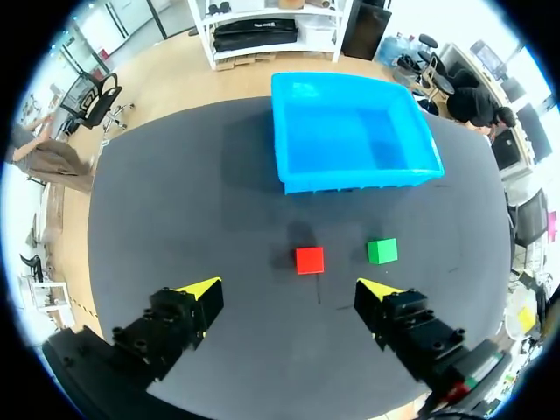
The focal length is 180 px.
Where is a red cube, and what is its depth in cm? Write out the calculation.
Location: (310, 262)
Endpoints: (296, 261), (323, 261)
Size in pixels = 323 - 296 = 27 px
Physical size ≈ 3.1 cm
Depth = focal length * physical size / size in pixels = 180 * 3.1 / 27 = 20.7 cm
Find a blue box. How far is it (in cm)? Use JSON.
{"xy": [351, 131], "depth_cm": 26.0}
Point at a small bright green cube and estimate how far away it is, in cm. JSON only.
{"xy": [381, 251], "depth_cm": 20.4}
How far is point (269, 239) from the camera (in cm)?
23.2
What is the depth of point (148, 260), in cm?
21.6
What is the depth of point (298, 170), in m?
0.245
